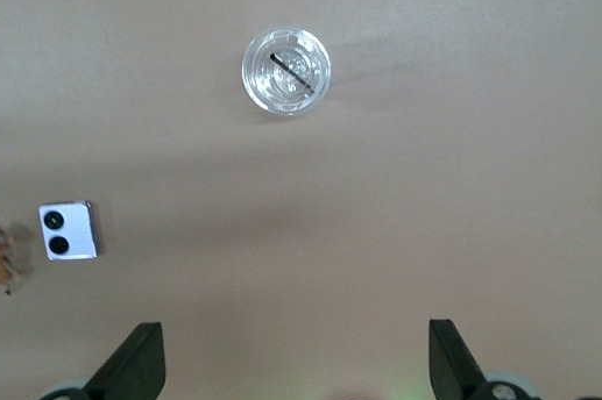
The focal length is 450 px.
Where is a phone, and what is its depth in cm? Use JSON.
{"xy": [69, 226], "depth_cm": 66.6}
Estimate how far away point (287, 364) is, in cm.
72.4
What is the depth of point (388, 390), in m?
0.73
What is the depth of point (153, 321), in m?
0.71
